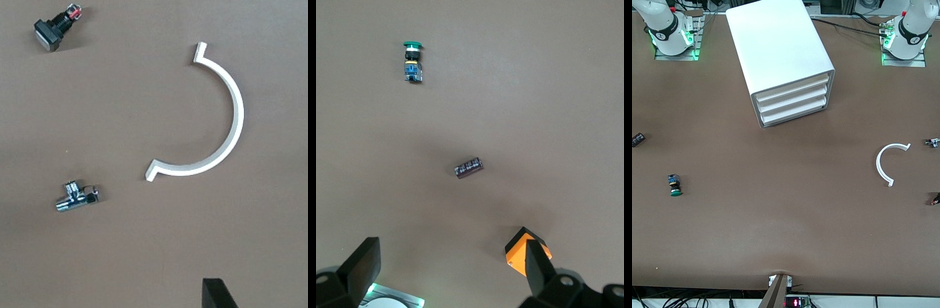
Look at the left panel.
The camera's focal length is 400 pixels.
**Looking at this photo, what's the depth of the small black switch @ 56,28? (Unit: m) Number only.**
0.463

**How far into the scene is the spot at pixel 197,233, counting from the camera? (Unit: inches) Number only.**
22.6

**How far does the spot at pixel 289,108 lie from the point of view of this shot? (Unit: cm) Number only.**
54.4

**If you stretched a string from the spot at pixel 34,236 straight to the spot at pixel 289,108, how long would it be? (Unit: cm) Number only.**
39.6

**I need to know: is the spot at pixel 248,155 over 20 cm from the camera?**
Yep.

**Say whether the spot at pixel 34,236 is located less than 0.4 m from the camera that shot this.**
Nope.

